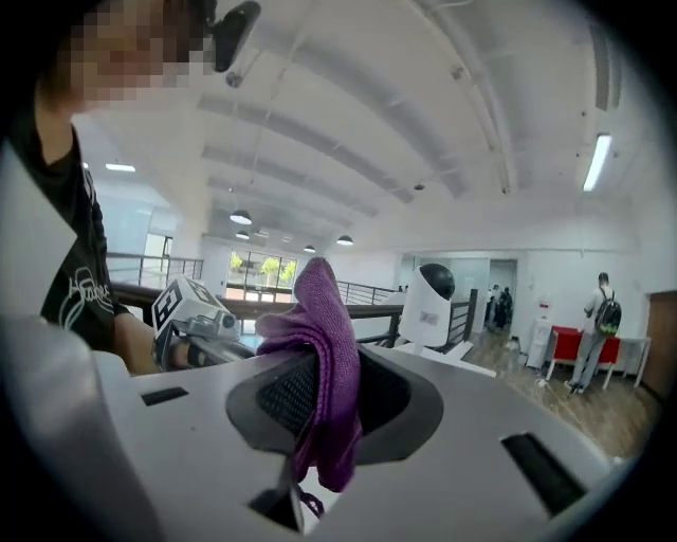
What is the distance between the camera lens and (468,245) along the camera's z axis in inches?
129.57

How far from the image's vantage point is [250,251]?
6.759 metres

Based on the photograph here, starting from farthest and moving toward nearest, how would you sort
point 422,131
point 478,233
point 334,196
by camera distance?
point 334,196 → point 478,233 → point 422,131

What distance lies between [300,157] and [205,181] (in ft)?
11.231

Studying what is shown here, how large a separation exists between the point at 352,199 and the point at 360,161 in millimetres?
1727

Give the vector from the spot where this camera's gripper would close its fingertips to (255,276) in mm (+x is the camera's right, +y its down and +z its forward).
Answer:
(-3859, 433, 6756)

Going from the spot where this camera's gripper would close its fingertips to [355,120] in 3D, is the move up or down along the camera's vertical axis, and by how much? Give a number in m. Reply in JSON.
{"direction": "up", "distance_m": 2.613}

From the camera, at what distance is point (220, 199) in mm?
4783

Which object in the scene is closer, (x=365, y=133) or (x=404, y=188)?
(x=365, y=133)

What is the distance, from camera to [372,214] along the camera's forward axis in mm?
5733

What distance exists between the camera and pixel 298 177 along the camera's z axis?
4071 mm

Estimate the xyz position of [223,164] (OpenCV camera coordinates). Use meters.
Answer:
(-3.099, -2.738, 3.284)

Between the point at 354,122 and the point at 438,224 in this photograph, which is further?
the point at 438,224

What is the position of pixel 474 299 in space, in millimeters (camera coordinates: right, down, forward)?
(3019, 730, 2877)

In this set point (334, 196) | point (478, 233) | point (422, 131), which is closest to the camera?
point (422, 131)

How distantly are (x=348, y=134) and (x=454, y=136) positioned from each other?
77.35 inches

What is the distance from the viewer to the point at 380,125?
221.8 centimetres

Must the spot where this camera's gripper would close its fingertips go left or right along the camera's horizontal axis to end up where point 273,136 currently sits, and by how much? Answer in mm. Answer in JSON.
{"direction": "left", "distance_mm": 1366}

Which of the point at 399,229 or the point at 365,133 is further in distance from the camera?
the point at 399,229

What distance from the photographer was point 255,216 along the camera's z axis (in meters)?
5.929

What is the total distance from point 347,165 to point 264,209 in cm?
369.6

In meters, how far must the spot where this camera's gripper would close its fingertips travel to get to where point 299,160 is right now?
4.357

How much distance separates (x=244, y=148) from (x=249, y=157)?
11.30 inches

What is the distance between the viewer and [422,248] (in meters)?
4.297

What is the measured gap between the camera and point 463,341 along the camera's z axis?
111.33 inches

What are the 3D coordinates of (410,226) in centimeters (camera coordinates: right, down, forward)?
(224.5, -125.9, 463.3)

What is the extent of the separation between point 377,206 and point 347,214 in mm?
1136
